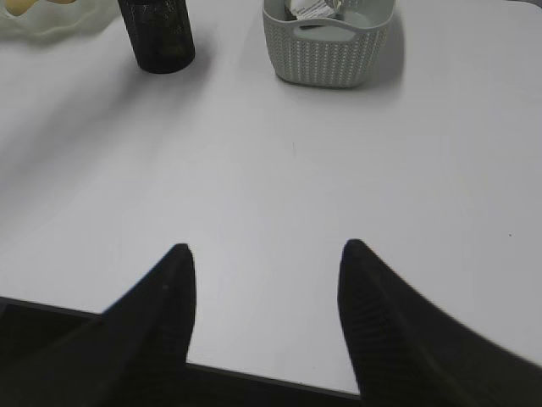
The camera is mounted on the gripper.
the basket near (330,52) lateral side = right
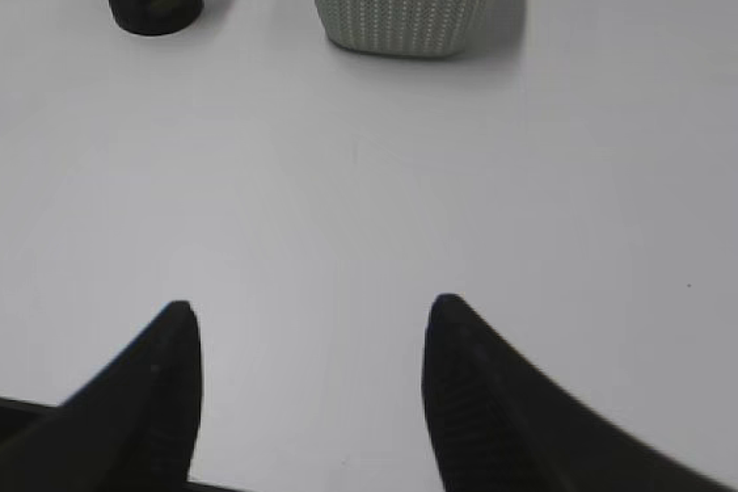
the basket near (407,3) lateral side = right
